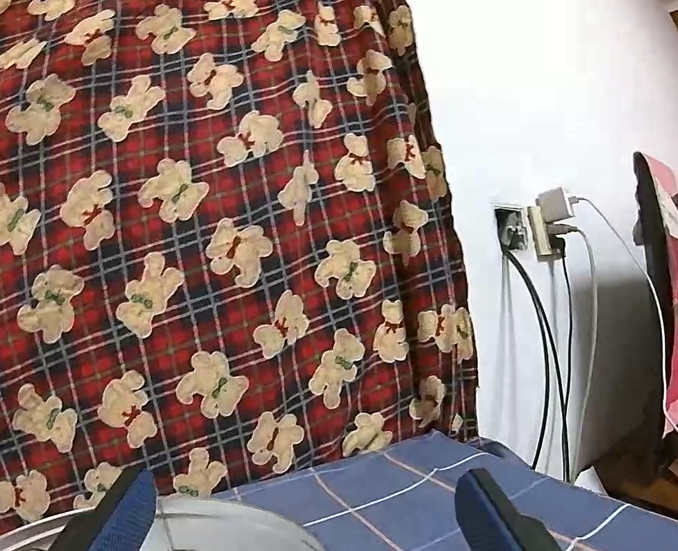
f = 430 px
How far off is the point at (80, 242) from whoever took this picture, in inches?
14.7 in
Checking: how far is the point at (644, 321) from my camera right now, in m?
0.833 m
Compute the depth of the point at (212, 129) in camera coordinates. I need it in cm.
45.7 cm
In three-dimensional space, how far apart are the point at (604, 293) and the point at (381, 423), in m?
0.573 m
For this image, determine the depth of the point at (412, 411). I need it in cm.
53.5 cm
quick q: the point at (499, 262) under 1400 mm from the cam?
Yep
